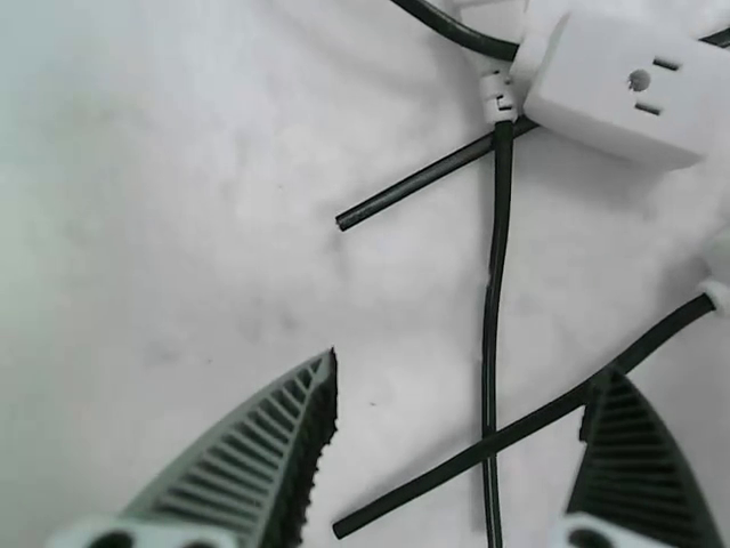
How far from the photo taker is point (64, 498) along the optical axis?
6.56 inches

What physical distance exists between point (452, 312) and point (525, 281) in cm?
2.2

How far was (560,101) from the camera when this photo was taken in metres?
0.126

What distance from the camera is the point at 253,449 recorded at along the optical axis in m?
0.095

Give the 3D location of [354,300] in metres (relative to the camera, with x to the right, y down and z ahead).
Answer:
(0.000, 0.010, 0.153)

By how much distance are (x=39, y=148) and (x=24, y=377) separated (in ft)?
0.237

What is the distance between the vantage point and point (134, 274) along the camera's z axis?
0.160 metres

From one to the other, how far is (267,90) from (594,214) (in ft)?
0.326

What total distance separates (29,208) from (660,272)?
0.616ft

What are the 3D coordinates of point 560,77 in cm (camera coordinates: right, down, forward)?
(5.0, -4.6, 12.5)

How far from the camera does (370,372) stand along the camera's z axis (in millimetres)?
154

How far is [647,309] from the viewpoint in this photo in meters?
0.144

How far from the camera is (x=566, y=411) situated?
14.5cm

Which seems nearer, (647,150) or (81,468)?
(647,150)

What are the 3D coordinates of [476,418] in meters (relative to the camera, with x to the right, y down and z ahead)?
(0.036, 0.044, 0.151)

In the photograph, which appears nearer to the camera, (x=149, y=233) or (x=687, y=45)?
(x=687, y=45)

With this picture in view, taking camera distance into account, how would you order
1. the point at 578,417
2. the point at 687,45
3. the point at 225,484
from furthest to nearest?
the point at 578,417 > the point at 687,45 > the point at 225,484

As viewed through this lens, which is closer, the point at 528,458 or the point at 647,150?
the point at 647,150

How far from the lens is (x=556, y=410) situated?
0.145 metres

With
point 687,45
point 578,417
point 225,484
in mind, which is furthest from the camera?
point 578,417

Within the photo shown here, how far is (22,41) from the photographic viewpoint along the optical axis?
0.160m

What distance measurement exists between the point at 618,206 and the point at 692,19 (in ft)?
0.173
